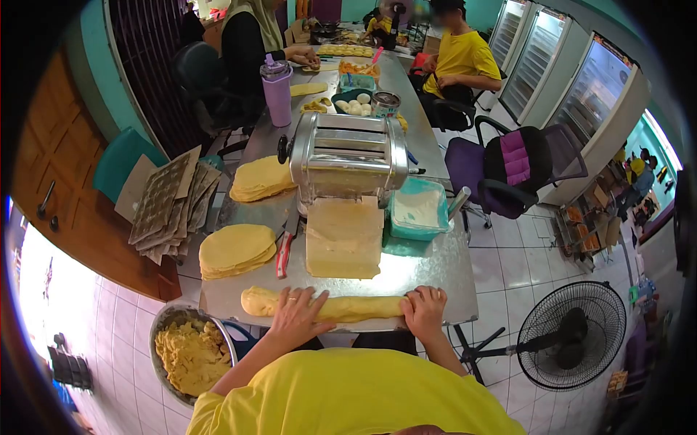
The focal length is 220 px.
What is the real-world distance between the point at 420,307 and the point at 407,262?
0.137 m

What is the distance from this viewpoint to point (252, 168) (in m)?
0.562

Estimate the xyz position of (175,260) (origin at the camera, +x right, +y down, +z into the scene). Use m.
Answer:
(-1.010, 0.231, 0.969)

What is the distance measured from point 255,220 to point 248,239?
3.20 inches

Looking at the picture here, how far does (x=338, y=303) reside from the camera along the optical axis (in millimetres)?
414

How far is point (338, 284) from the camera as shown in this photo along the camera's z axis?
492 millimetres

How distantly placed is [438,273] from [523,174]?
27.66 inches

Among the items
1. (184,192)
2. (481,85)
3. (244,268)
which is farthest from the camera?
(481,85)

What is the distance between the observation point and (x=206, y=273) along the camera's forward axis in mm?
443

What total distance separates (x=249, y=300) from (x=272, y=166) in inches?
14.07

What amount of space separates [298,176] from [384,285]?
307 millimetres

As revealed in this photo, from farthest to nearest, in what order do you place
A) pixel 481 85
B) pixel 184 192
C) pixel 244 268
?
pixel 481 85, pixel 184 192, pixel 244 268

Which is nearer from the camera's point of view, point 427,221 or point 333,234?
point 333,234

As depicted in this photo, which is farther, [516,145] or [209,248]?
[516,145]

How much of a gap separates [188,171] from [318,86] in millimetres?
680

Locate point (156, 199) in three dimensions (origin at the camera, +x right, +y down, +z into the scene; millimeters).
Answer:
(-776, -82, 626)

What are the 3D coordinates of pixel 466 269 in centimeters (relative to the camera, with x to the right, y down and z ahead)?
(30.3, 13.1, 52.7)

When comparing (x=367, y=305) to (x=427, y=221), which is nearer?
(x=367, y=305)

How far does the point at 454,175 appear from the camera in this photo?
983 mm

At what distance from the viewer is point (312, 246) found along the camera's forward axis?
49.5 centimetres

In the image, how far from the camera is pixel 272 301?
41.0 centimetres

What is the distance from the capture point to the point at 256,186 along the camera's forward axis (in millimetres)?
548

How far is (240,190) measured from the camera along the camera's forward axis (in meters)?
0.548
